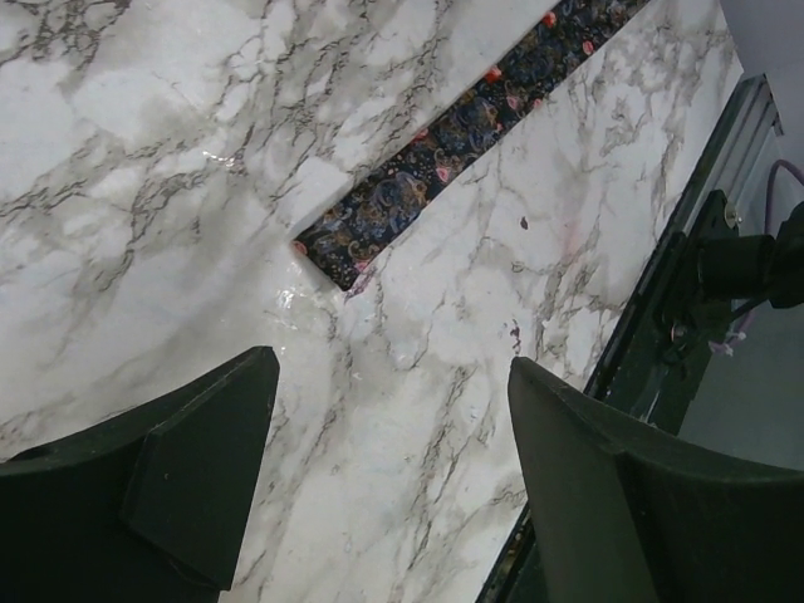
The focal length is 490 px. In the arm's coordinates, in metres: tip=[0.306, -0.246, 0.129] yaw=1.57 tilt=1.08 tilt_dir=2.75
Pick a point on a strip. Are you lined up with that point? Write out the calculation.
Strip: at (361, 225)
Where the gripper would land if lowered straight down: (257, 360)
Error right in the picture: about 0.047 m
Error up in the picture: about 0.070 m
Picture right, in the arm's axes = (cos(yaw), sin(yaw)) = (cos(1.57), sin(1.57)) = (0.001, 1.000)
Picture up, in the arm's axes = (-sin(yaw), cos(yaw)) = (-1.000, 0.001)
Move = error right * picture right + error up * picture up = 0.047 * (0.001, 1.000) + 0.070 * (-1.000, 0.001) = (-0.070, 0.047) m
New position = tip + move = (0.306, -0.246) + (-0.070, 0.047) = (0.236, -0.199) m
Length of the move = sqrt((-0.070)^2 + 0.047^2) = 0.084 m
Lined up (within 0.02 m)? 0.084 >= 0.02, so no
